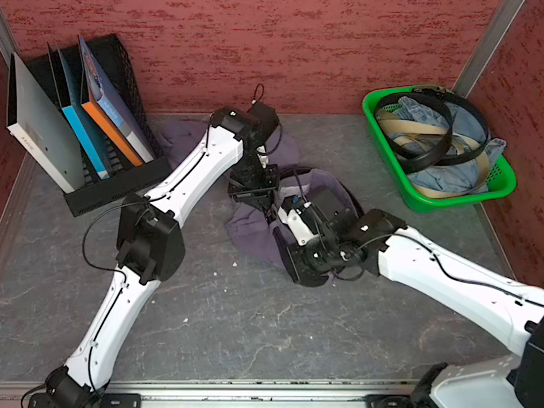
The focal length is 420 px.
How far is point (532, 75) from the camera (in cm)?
92.9
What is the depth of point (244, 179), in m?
0.813
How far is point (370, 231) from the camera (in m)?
0.583
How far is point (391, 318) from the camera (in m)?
0.875
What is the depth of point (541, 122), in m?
0.908
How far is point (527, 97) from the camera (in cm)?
94.9
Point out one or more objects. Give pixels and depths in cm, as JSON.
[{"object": "blue denim jeans", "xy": [456, 133], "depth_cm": 103.3}, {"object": "green plastic basket", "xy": [437, 151], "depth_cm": 97.7}, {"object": "cyan folder", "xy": [70, 101], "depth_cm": 82.2}, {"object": "blue white folder", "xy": [115, 99], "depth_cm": 110.0}, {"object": "tan woven belt", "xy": [390, 120], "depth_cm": 114.3}, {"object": "orange folder", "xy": [104, 126], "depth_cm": 89.4}]
